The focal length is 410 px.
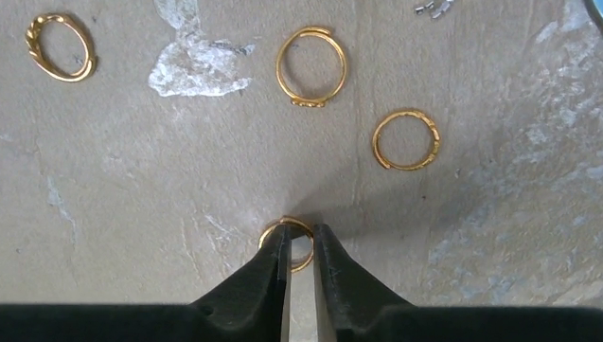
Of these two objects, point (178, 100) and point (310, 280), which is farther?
point (310, 280)

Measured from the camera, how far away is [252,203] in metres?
0.150

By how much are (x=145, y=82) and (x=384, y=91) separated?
3.06 inches

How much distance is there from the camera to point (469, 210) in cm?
14.0

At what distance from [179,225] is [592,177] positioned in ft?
0.473

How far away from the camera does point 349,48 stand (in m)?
0.124

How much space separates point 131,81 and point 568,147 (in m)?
0.142

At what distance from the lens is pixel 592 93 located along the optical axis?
0.120 metres

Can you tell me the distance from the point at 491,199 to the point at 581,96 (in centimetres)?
4.0

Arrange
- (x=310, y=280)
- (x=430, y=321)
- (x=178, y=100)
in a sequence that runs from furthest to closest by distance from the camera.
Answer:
(x=310, y=280), (x=178, y=100), (x=430, y=321)

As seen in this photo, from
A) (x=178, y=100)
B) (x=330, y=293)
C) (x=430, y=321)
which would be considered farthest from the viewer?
(x=178, y=100)

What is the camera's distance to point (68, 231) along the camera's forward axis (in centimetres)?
16.6

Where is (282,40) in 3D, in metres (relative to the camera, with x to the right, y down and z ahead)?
(-0.006, -0.039, 0.126)

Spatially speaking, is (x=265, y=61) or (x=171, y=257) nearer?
(x=265, y=61)

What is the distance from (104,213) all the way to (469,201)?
0.136m

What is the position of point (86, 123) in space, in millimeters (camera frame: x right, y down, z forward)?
(-76, -17, 146)

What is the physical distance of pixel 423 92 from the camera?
0.127 metres

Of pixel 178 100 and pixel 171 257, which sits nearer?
pixel 178 100

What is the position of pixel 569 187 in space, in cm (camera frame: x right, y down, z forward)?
(8.7, 0.5, 13.2)

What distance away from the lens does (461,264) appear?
149mm

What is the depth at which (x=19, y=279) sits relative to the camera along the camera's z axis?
7.12 inches

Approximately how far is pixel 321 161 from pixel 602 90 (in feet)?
0.284

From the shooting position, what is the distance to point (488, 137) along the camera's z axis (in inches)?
5.09
